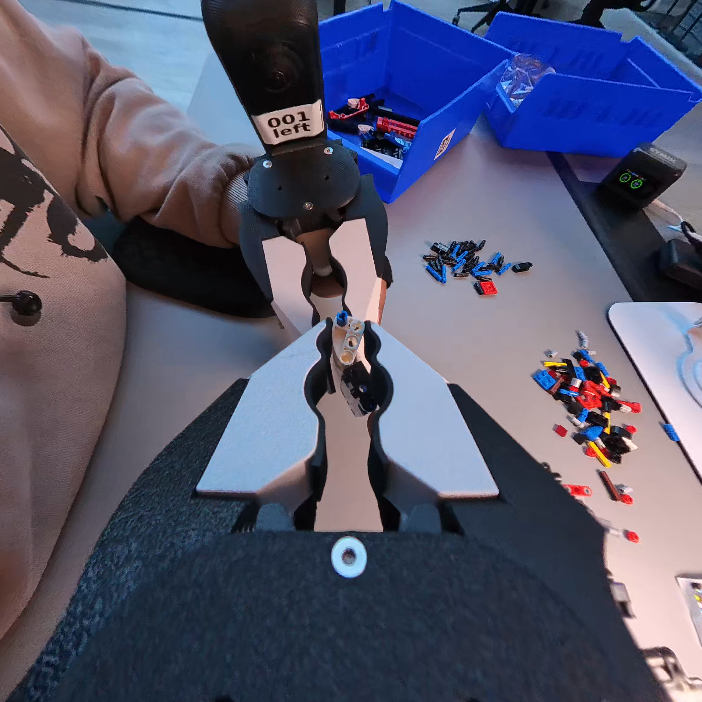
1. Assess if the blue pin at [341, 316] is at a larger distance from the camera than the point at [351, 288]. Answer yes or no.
No.
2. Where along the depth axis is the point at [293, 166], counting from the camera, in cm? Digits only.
18.8
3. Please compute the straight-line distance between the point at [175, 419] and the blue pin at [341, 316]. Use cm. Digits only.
18.2
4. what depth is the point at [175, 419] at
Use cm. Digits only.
23.8
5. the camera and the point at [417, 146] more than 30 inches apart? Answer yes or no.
No.
